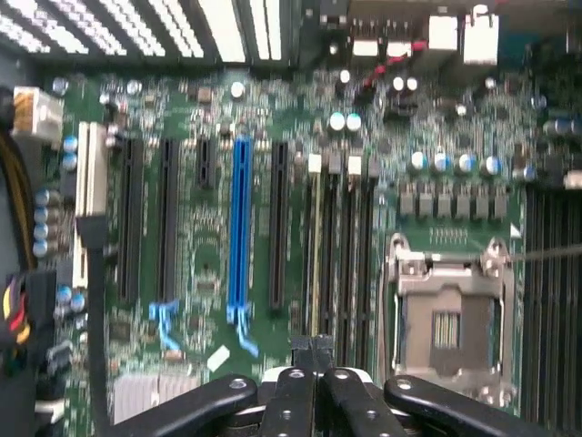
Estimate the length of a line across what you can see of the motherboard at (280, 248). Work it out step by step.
Physical span ≈ 27.1 cm
Opposite edges: (39, 256), (521, 242)
Apparent span = √((521 - 39)² + (256 - 242)²) = 482 px
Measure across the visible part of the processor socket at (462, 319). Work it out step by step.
Physical span ≈ 6.7 cm
Opposite edges: (394, 320), (513, 319)
Apparent span = √((513 - 394)² + (320 - 319)²) = 119 px
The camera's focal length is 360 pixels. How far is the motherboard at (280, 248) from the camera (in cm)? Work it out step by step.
Depth = focal length · physical span / apparent span = 360 · 27.1 / 482 = 20.2 cm
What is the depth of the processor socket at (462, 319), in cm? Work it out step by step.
Depth = focal length · physical span / apparent span = 360 · 6.7 / 119 = 20.3 cm
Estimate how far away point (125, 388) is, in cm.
19.1
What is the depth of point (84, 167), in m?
0.186
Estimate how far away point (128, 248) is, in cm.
19.1
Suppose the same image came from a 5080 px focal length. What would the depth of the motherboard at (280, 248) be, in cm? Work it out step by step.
Depth = focal length · physical span / apparent span = 5080 · 27.1 / 482 = 285.6 cm
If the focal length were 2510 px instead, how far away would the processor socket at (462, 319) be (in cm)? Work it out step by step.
Depth = focal length · physical span / apparent span = 2510 · 6.7 / 119 = 141.3 cm
